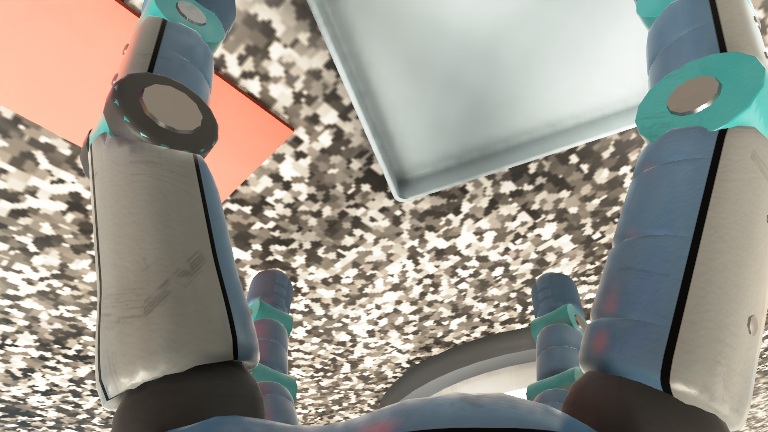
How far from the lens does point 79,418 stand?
10.77 inches

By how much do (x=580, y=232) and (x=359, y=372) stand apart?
15.8cm

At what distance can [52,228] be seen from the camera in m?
0.164

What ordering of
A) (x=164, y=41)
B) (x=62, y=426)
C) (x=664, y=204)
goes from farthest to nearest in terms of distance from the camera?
(x=62, y=426)
(x=164, y=41)
(x=664, y=204)

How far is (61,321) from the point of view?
204 millimetres

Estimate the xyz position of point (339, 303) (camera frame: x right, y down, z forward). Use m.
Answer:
(-0.023, 0.044, 0.219)

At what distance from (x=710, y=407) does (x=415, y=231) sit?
0.486 feet

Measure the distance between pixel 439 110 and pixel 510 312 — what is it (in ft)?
0.472

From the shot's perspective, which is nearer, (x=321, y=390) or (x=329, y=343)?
(x=329, y=343)

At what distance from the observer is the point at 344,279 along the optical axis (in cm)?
20.6

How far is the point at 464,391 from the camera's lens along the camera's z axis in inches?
10.10

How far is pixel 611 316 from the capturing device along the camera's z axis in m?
0.049

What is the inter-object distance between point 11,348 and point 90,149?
22.4cm

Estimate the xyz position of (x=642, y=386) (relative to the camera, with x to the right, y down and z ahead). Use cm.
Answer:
(2.6, 1.7, 4.3)

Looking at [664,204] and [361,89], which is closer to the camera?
[664,204]

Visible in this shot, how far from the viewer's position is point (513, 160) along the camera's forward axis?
151 millimetres

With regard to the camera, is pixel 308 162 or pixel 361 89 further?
pixel 308 162

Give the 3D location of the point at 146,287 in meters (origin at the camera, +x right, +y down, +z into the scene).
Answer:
(-0.026, 0.008, 0.048)

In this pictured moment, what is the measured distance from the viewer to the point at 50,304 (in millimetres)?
194

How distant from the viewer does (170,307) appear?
0.155ft

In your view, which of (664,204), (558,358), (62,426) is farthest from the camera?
(62,426)

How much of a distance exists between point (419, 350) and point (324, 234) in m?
0.118

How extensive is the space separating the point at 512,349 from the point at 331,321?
0.106m
